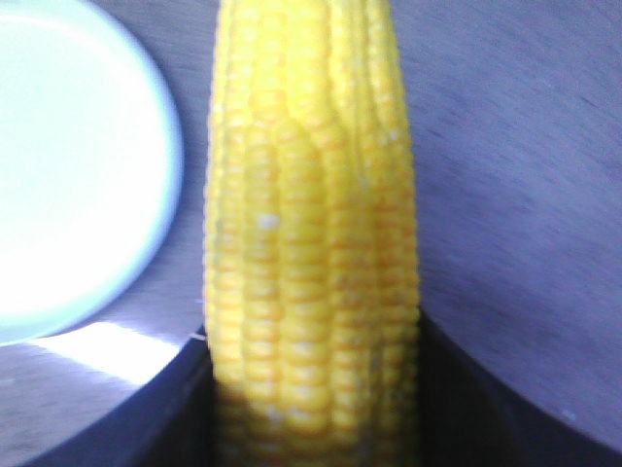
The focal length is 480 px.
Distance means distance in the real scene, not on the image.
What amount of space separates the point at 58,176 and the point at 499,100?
0.241 meters

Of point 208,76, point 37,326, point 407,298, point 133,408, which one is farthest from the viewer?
point 208,76

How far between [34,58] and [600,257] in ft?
1.053

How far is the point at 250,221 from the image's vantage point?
86 millimetres

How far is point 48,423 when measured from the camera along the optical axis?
0.234 metres

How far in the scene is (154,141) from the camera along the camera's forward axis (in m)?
0.250

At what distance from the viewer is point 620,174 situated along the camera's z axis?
0.883 feet

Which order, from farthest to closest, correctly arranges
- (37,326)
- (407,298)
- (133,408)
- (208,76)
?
(208,76), (37,326), (407,298), (133,408)

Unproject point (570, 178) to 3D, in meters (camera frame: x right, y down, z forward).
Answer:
(0.145, -0.024, 0.267)

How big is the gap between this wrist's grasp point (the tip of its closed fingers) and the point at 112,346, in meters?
0.162

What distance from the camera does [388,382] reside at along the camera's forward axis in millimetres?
83

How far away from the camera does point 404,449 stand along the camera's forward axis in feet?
0.229

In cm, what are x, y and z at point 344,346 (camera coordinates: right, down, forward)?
(0.6, 2.1, 8.2)

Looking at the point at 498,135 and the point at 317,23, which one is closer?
the point at 317,23

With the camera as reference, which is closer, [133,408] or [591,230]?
[133,408]

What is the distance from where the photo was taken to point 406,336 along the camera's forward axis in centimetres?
9.3

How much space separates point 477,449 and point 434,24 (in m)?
0.259

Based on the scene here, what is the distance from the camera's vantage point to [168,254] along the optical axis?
24.7cm

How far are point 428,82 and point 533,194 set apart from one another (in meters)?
0.085

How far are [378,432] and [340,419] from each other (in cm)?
1.3

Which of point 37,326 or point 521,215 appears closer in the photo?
point 37,326

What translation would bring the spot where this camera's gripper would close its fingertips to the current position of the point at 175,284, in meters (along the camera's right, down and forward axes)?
(-0.071, 0.000, 0.128)

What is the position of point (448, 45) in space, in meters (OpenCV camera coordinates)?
(0.080, -0.100, 0.274)

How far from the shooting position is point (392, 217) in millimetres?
93

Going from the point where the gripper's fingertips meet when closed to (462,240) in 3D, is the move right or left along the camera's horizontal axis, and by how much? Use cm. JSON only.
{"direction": "right", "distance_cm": 8.0}

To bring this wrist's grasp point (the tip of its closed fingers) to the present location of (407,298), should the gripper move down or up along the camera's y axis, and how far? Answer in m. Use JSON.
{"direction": "up", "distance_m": 0.017}
